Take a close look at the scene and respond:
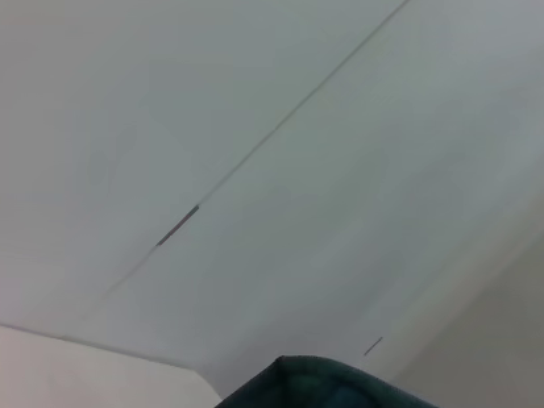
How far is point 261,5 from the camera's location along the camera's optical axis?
500 millimetres

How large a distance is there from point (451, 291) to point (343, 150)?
76.3 centimetres

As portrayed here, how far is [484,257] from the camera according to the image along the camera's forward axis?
54.72 inches

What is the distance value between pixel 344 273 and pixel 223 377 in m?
0.19

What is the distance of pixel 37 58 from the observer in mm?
415

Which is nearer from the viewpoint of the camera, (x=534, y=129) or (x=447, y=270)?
(x=534, y=129)

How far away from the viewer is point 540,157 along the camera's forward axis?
1.18 meters

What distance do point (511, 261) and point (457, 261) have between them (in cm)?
33.4

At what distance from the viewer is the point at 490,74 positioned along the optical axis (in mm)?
826

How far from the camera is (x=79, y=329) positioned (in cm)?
63.6

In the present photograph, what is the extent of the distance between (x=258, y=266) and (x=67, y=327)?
21.3 cm

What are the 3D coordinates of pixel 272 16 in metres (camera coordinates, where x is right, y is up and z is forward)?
(0.000, 0.121, 0.515)

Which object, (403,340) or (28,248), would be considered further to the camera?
(403,340)

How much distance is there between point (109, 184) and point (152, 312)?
198 millimetres

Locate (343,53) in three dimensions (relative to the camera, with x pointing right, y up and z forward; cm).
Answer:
(5.4, 11.5, 60.4)

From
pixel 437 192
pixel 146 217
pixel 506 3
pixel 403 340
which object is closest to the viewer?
pixel 146 217

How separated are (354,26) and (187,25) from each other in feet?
0.55

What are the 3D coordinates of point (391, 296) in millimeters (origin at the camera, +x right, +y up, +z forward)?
(175, -136, 1172)

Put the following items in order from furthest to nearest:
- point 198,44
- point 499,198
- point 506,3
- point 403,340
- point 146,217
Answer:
point 403,340, point 499,198, point 506,3, point 146,217, point 198,44

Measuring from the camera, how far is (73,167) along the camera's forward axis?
1.617ft

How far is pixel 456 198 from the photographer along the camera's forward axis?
104.5 centimetres

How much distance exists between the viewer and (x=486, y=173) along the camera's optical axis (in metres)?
1.06

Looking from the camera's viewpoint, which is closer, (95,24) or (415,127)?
(95,24)
